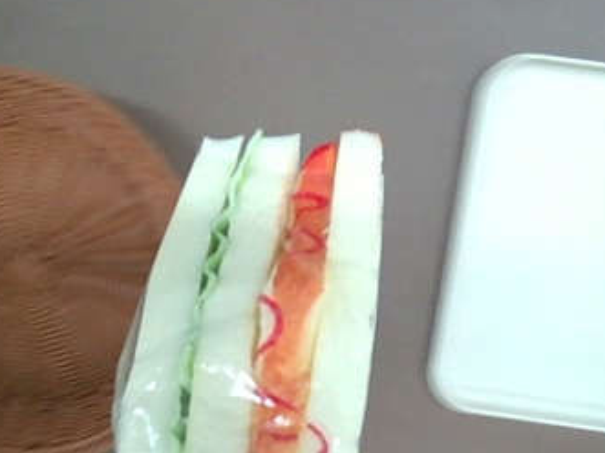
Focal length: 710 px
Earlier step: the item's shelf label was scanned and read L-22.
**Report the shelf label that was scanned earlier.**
L-22

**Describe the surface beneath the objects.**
a plain grey surface

**Now find how far the point at column 212, row 216 is from the point at column 218, row 382. I need it in cm.**
Approx. 4.7 centimetres

**Calculate the distance from the point at column 573, row 103 to the point at column 174, row 402. I need it in cm.**
Approx. 45.4 centimetres

**What's the depth to the tray near column 583, row 273? I need it in cm.**
Approx. 52.1 centimetres

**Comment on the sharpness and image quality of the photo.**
The image is somewhat soft and low in resolution, with bright areas looking washed out.

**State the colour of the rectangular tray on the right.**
white

**Could you work out the distance between the sandwich near column 256, row 400 and the tray near column 583, row 273? I need it in cm.**
Approx. 45.3 centimetres

